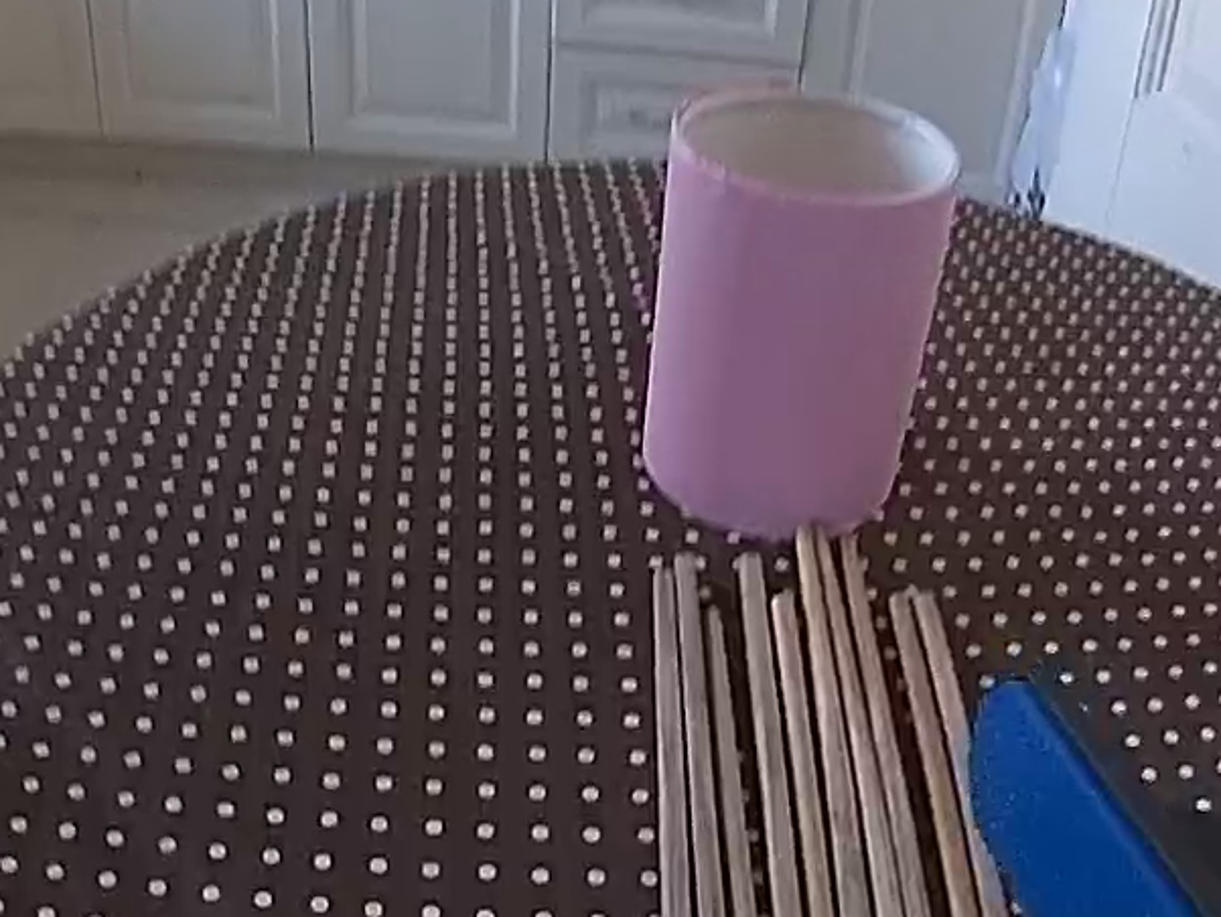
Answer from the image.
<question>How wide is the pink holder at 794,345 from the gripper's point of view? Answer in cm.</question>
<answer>about 7.5 cm</answer>
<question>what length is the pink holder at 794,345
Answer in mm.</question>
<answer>about 130 mm</answer>
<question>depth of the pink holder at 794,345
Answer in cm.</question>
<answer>about 31.3 cm</answer>
